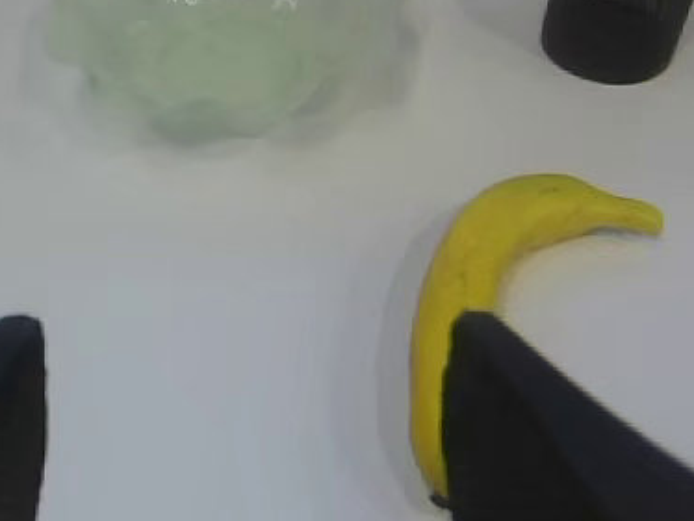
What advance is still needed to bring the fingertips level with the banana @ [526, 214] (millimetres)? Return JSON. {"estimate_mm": 306}
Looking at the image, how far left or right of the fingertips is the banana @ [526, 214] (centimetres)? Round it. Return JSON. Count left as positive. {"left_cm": -14}
